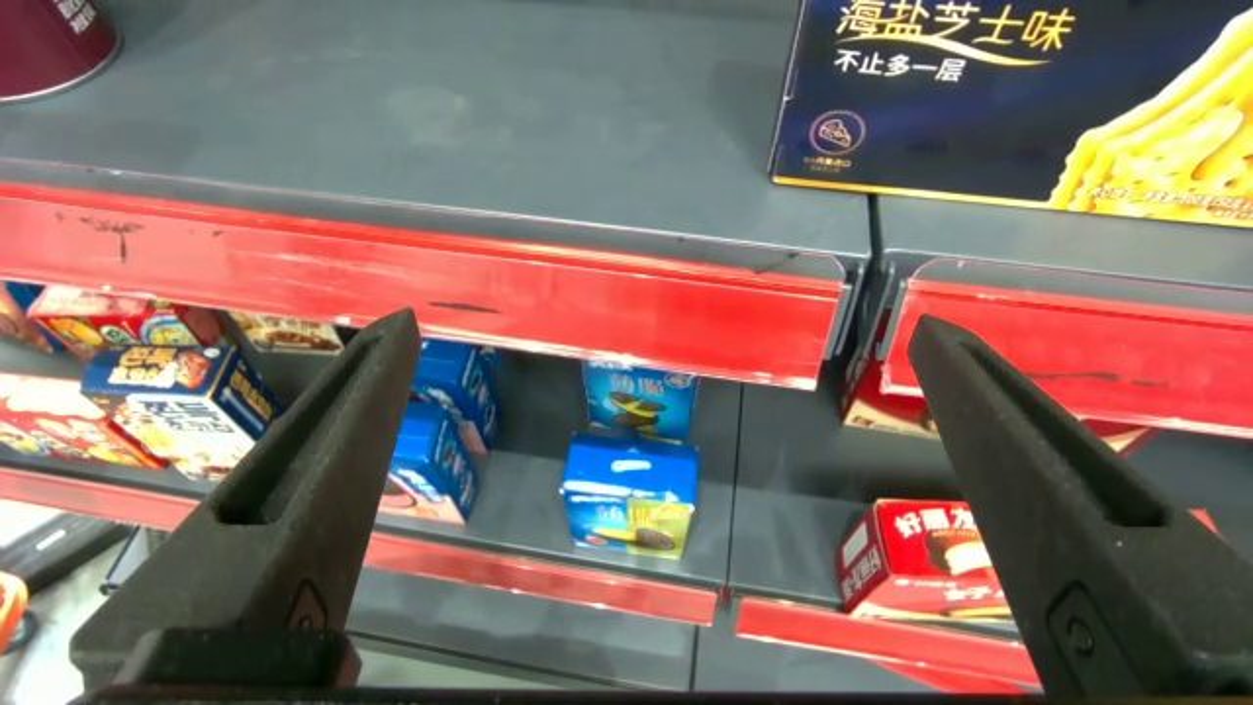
(1) How wide does the blue box at (629,488) measure?
Solution: 9.7 cm
(2) Compute the depth of the can in camera coordinates.
Solution: 25.9 cm
(3) Give me the range from the camera to the blue box at (629,488).
Solution: 47.0 cm
